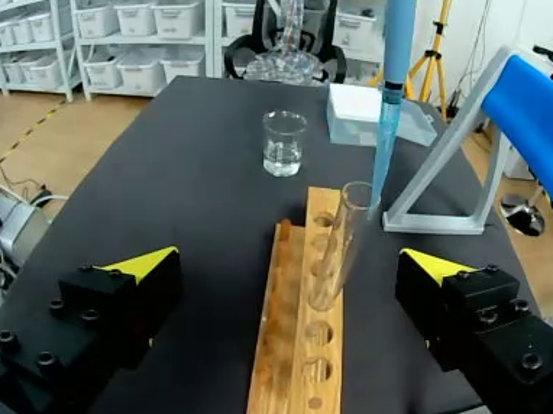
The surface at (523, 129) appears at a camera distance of 19.1 cm.
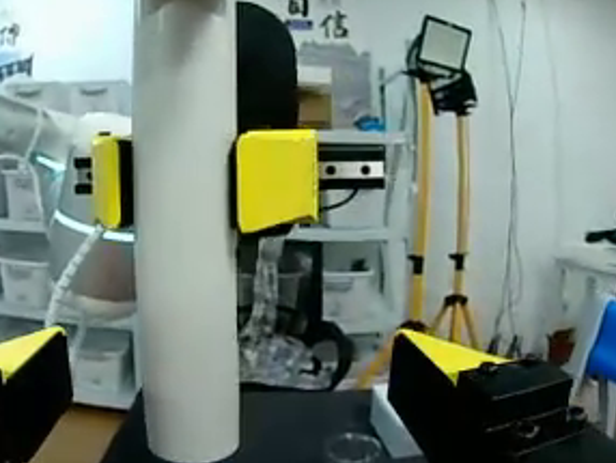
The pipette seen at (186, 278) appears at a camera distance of 9.7 cm.
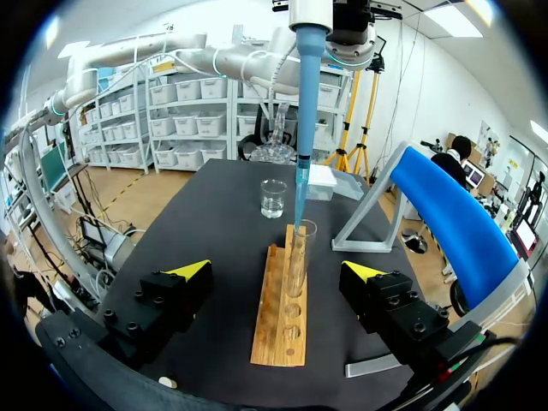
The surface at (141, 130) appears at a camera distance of 184.7 cm.
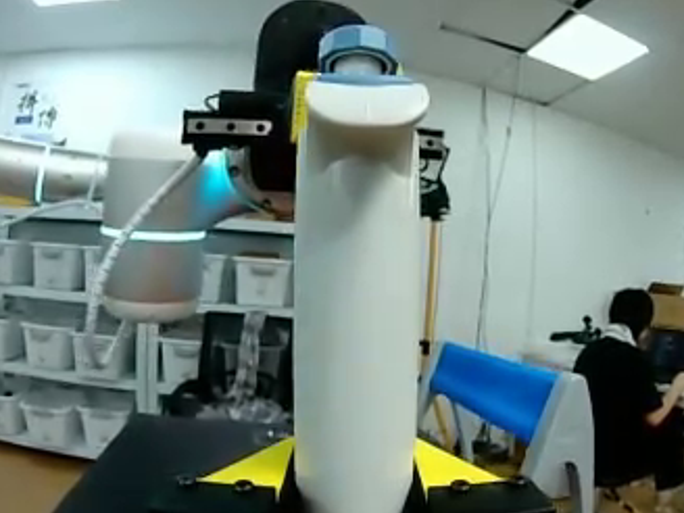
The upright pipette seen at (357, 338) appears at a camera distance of 8.2 cm.
